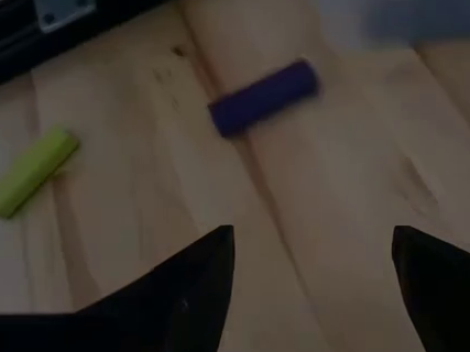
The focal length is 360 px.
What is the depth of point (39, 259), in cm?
23.2
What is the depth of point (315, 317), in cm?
18.9
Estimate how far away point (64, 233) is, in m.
0.236
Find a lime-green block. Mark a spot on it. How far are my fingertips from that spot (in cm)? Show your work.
Where the fingertips would meet: pixel (312, 242), depth: about 11.0 cm
Lime-green block: pixel (51, 150), depth: about 25.4 cm
Ahead = object depth - fingertip depth = 25.4 - 11.0 = 14.4 cm
Right of the fingertips: about -17.4 cm
Down from the fingertips: about -4.1 cm
Total distance = sqrt(ahead^2 + right^2 + down^2) = sqrt(14.4^2 + (-17.4)^2 + (-4.1)^2) = 23.0 cm
